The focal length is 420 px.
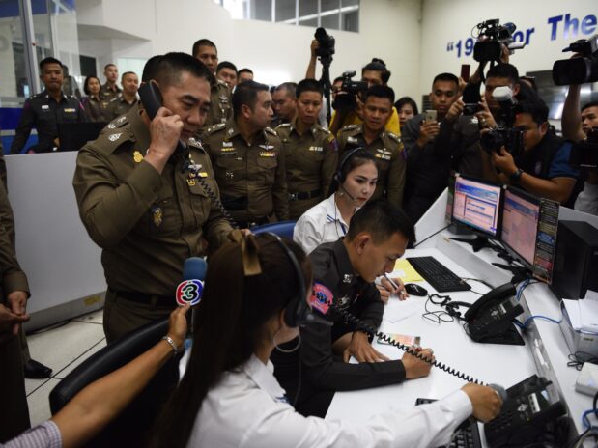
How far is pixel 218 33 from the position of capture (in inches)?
337

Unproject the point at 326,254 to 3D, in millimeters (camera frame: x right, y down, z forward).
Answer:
(93, 106, 1471)

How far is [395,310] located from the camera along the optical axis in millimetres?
1718

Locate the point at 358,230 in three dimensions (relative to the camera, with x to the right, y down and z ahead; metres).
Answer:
(0.21, 0.02, 1.49)

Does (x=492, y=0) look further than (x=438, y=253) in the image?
Yes

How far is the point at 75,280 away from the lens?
2.81m

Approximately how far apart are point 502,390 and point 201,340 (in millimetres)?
744

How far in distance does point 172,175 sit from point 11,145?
3.42m

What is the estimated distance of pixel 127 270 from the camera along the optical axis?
1385 mm

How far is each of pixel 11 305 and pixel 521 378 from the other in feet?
5.66

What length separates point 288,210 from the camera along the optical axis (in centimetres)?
300

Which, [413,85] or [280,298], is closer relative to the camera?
[280,298]

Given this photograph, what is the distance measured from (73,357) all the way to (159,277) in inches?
56.4

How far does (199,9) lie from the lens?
795 cm

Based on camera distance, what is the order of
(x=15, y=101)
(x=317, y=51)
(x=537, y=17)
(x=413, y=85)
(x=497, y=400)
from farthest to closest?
(x=413, y=85) > (x=537, y=17) > (x=15, y=101) > (x=317, y=51) > (x=497, y=400)

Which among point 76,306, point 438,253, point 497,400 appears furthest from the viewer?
point 76,306

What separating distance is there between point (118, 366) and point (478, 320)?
117 cm

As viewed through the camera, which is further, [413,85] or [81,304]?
[413,85]

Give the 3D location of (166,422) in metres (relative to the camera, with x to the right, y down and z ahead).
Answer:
(-0.25, 0.37, 0.78)

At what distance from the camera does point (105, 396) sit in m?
0.90

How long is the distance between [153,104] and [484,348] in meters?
1.34

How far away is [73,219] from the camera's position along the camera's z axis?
9.11 feet

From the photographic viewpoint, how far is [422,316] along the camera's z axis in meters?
1.66
